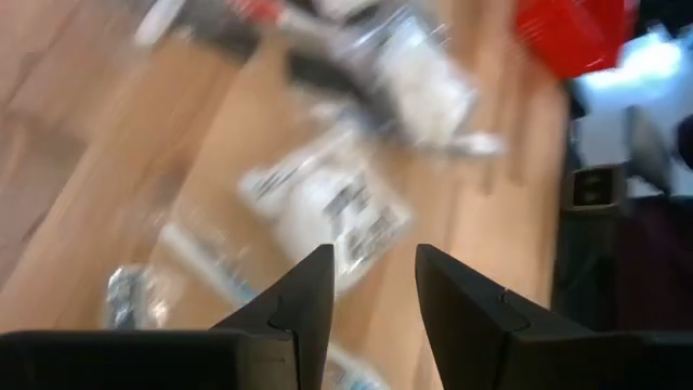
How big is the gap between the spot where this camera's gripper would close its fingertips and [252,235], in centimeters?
10.7

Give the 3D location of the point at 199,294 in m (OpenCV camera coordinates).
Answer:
(-0.076, 0.049, 0.177)

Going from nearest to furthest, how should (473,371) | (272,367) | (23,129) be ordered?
(272,367)
(473,371)
(23,129)

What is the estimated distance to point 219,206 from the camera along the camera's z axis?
7.41 inches

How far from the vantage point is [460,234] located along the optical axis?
28.0 cm

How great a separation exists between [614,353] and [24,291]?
0.643 ft

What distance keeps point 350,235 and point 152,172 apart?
0.349ft

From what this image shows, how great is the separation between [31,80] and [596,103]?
1.699 ft

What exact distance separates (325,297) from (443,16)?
0.30 metres

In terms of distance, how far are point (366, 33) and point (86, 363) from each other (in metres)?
0.23

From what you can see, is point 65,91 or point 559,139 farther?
point 559,139

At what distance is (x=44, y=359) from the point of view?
1.33 inches

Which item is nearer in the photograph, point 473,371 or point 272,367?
point 272,367

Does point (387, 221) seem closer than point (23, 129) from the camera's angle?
No

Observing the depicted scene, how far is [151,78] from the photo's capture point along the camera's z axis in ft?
0.59

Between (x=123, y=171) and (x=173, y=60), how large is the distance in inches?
2.59

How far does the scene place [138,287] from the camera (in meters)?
0.16

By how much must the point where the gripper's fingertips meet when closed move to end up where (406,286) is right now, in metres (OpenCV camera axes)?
(0.030, 0.042, 0.135)

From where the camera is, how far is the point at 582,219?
0.33 m

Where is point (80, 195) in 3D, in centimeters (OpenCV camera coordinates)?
(-12.2, -0.1, 15.8)

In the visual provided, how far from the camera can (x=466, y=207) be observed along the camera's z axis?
0.29m

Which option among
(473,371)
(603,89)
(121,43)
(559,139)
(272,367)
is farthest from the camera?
(603,89)

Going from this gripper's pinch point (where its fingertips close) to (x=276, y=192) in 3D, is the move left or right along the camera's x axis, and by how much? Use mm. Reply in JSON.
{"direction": "left", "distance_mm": 46}

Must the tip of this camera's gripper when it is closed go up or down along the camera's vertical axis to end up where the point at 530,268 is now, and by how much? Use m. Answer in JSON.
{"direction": "down", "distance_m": 0.045}

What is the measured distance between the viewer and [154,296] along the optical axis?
6.57 inches

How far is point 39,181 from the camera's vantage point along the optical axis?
0.496 feet

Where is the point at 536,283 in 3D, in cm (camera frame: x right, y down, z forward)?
(17.4, 7.8, 32.2)
